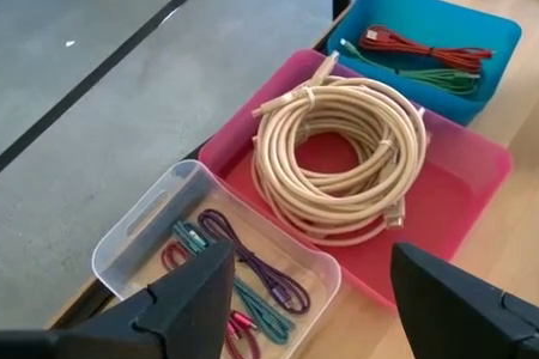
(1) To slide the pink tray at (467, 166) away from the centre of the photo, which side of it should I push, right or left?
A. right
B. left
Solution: B
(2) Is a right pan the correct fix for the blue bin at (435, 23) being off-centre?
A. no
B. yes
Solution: B
